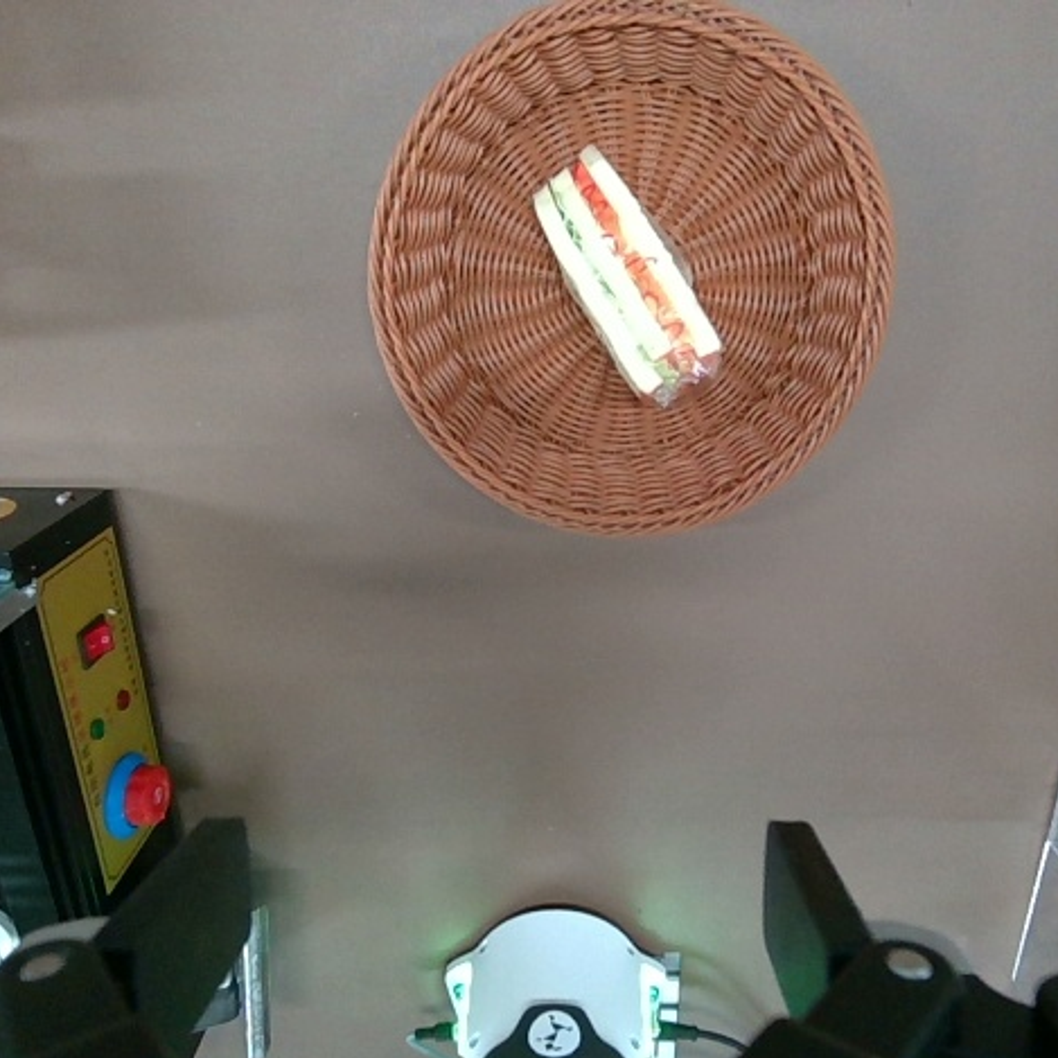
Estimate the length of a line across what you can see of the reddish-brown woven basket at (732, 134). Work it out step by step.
Physical size ≈ 28.8 cm
Opposite edges: (371, 267), (892, 267)
Apparent size = 892 − 371 = 521 px
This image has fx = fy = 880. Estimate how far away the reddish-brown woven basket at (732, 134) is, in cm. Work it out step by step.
Distance = focal length × physical size / apparent size = 880 × 28.8 / 521 = 48.6 cm
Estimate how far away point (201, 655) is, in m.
0.64
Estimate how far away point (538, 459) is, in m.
0.56
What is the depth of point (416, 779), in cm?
68.1
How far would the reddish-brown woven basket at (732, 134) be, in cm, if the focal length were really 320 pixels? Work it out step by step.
Distance = focal length × physical size / apparent size = 320 × 28.8 / 521 = 17.7 cm
